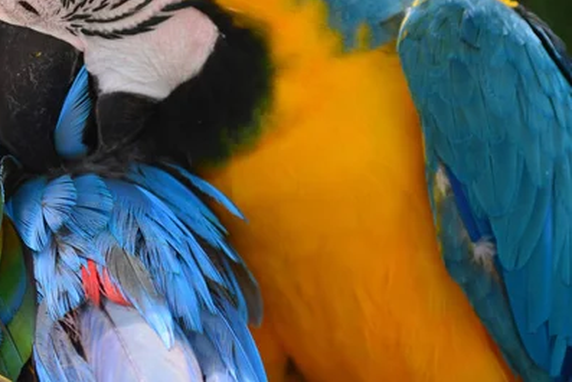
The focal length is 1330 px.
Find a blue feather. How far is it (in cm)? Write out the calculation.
Location: (74, 118)
Endpoints: (66, 159), (84, 67)
Span in pixels = √((84 - 66)² + (159 - 67)²) = 94 px
Real span ≈ 3.6 cm
Distance = focal length · real span / span in pixels = 1330 · 3.6 / 94 = 50.9 cm
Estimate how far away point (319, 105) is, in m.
0.526
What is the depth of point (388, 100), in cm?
53.8
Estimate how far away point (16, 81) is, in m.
0.495
